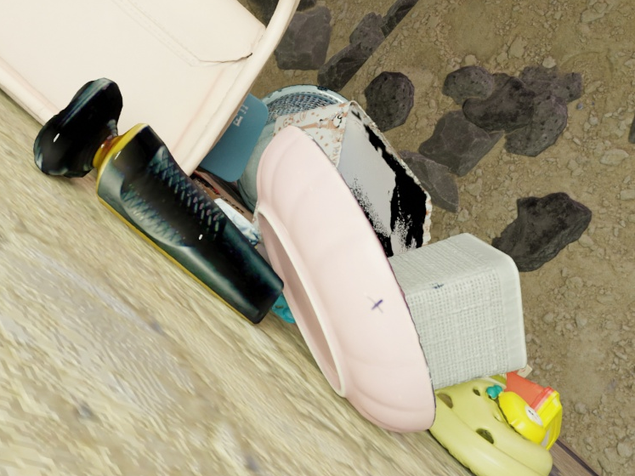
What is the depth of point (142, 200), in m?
0.403
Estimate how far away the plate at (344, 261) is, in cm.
45.8
